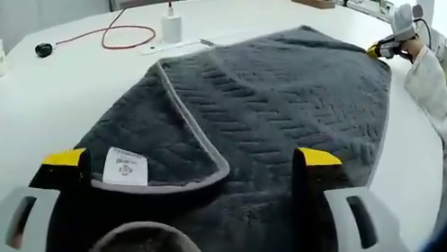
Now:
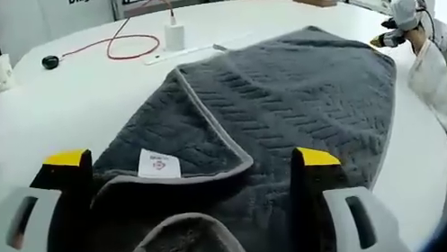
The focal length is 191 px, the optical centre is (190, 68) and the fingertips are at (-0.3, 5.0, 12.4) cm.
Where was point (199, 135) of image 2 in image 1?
[174, 134]
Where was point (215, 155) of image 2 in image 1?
[189, 157]
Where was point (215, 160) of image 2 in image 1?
[188, 163]
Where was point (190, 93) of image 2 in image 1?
[168, 88]
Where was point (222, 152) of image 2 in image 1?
[197, 155]
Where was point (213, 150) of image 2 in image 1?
[187, 152]
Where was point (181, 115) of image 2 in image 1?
[157, 112]
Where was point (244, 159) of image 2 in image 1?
[220, 166]
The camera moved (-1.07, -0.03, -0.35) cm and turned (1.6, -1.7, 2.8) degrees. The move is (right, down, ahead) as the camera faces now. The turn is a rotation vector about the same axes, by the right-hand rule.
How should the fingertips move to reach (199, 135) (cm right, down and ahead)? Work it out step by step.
In image 1: (174, 134)
Lens distortion: too large to triangulate
Depth ≈ 18.7 cm
Right of the camera ≈ 0.9 cm
Down from the camera ≈ 6.8 cm
From the fingertips = (right, down, depth) - fingertips = (0.9, 6.8, 18.7) - (-0.3, 5.0, 12.4) = (1.2, 1.8, 6.3) cm
Would closing now pinch that exact spot? no
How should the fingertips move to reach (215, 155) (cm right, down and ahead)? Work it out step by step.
In image 1: (189, 157)
Lens distortion: too large to triangulate
Depth ≈ 16.0 cm
Right of the camera ≈ 2.3 cm
Down from the camera ≈ 7.9 cm
From the fingertips = (right, down, depth) - fingertips = (2.3, 7.9, 16.0) - (-0.3, 5.0, 12.4) = (2.6, 2.9, 3.6) cm
Would closing now pinch that exact spot? no
